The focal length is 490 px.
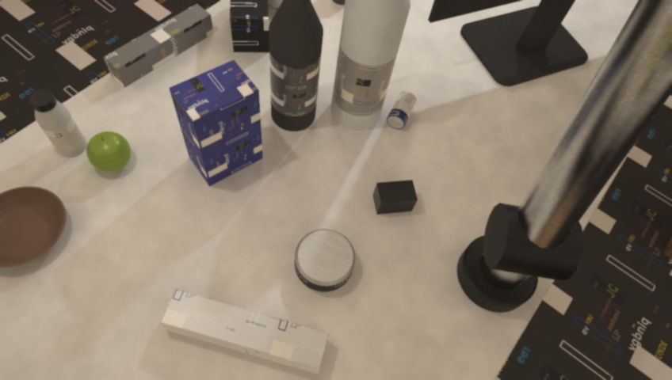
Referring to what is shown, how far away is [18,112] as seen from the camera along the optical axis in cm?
166.4

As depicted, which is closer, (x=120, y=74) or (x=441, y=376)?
(x=441, y=376)

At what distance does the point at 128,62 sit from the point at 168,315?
1.418 ft

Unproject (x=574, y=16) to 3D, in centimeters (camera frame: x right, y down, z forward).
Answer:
(50.9, -37.1, 104.6)

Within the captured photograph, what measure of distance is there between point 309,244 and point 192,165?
0.238m

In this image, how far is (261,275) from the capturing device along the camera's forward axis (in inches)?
27.34

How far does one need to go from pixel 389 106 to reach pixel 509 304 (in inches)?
15.42

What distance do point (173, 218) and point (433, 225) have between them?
39.3cm

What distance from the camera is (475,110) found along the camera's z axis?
0.887 metres

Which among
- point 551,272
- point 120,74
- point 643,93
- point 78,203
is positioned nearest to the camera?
point 643,93

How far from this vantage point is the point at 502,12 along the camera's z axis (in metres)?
1.030

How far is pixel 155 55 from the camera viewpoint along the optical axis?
0.841m

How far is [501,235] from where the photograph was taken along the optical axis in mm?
595

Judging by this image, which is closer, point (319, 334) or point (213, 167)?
point (319, 334)

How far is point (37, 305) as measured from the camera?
64.5 cm

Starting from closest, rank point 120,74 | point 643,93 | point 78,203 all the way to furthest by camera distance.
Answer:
point 643,93 → point 78,203 → point 120,74

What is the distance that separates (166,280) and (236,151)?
208 mm

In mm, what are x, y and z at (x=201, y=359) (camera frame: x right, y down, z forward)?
(-173, 218, 631)

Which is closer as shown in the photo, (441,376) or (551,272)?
(551,272)

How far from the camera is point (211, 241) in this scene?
71.2 centimetres

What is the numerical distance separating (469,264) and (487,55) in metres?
0.455

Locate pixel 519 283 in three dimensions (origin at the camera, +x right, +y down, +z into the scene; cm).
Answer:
(24.7, 12.5, 66.0)

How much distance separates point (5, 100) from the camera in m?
1.683
